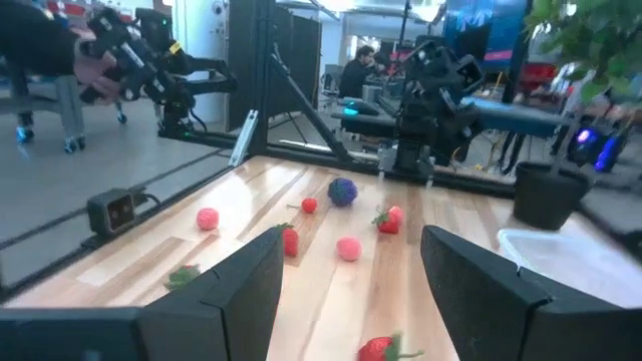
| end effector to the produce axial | 27 centimetres |
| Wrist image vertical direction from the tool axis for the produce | down |
